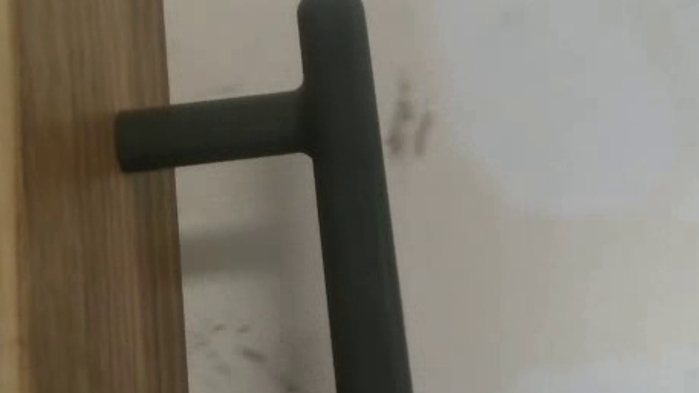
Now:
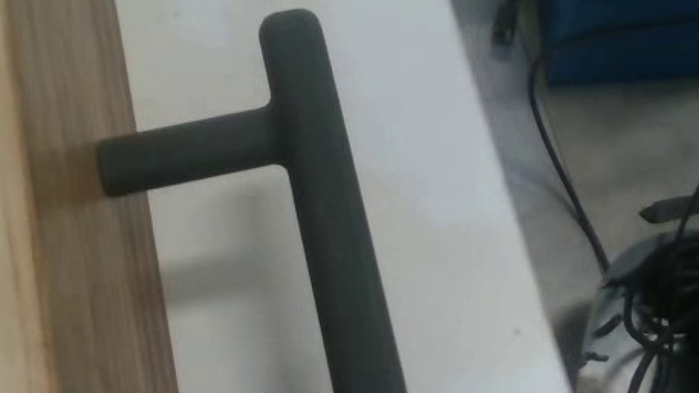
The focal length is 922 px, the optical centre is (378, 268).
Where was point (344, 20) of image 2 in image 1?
out of view
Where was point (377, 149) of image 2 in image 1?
out of view
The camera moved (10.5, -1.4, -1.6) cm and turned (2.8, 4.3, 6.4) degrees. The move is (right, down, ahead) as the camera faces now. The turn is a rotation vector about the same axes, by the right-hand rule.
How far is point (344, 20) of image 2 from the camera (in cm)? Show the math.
In image 1: out of view, so can't triangulate
Estimated depth: about 30.6 cm
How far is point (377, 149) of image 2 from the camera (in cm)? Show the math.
In image 1: out of view, so can't triangulate
Estimated depth: about 29.2 cm
